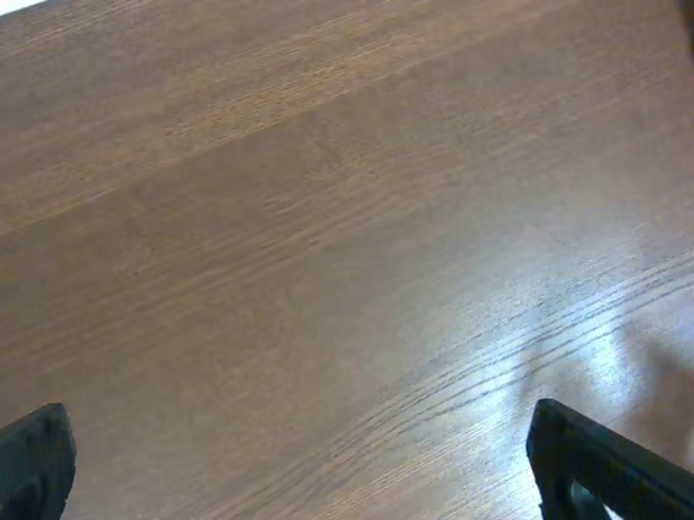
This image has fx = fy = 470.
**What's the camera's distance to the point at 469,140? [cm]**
39.9 cm.

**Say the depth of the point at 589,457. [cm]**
8.0 cm.

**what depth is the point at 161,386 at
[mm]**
328 mm.

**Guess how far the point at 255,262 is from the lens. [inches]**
13.8 in.

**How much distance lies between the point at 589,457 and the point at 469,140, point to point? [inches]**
13.8 in.

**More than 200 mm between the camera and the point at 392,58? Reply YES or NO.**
YES.

